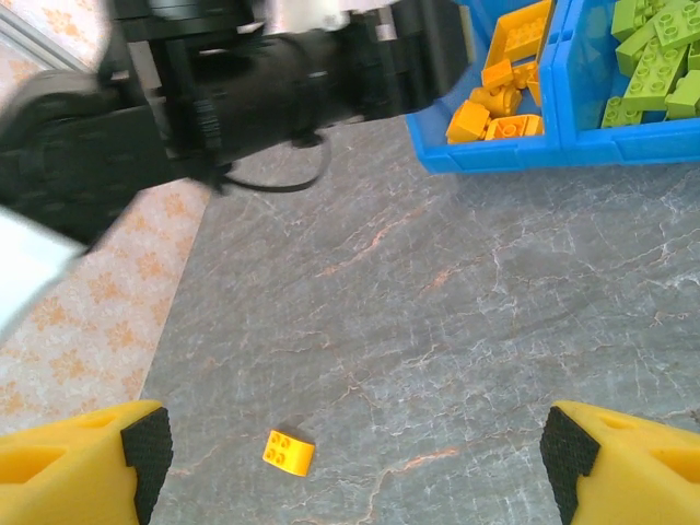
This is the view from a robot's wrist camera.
The lime green lego @ x=660, y=68: how far in front of the fingers, along the direction the hand points?
Answer: 32.7 cm.
Please report the left/right offset of the lime green lego @ x=660, y=68 from the gripper.
Answer: Right 26.0 cm.
In the hand cam, gripper up or down to aim squarely at the lime green lego @ x=660, y=68?
Answer: Up.
